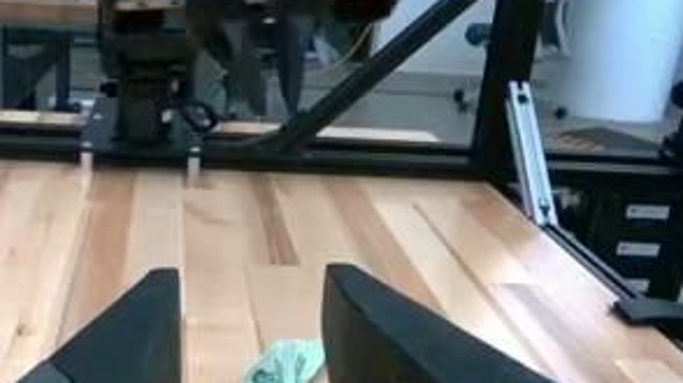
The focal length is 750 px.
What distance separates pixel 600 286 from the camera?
24.80 inches

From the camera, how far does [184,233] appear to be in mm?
609

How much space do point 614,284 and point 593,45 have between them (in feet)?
11.824

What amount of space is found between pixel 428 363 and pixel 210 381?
36.7 centimetres

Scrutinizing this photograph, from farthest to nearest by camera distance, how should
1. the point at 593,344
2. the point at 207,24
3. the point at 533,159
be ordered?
1. the point at 533,159
2. the point at 593,344
3. the point at 207,24

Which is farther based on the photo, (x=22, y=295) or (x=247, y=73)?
(x=22, y=295)

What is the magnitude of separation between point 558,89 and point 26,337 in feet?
13.199

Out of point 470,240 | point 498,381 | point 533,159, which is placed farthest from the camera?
point 533,159

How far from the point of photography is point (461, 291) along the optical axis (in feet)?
1.912

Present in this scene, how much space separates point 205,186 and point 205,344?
0.282 meters

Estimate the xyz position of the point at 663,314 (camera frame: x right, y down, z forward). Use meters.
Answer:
(0.218, 0.085, 0.577)

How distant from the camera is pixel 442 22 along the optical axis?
76.2 cm

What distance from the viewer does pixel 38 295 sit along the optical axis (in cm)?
47.8

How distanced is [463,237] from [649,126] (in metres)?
3.717

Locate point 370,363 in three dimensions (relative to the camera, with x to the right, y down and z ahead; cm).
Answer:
(0.3, 1.9, 8.8)

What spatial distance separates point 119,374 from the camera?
0.226ft

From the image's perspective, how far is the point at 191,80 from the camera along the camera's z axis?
2.490 feet

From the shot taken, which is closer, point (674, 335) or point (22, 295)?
point (22, 295)

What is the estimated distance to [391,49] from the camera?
2.509 ft

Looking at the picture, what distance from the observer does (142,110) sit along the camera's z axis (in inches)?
29.06

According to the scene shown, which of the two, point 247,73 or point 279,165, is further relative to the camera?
point 279,165

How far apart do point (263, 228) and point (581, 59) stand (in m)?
3.704

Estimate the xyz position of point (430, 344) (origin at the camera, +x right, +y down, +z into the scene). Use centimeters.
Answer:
(0.9, 1.6, 8.2)
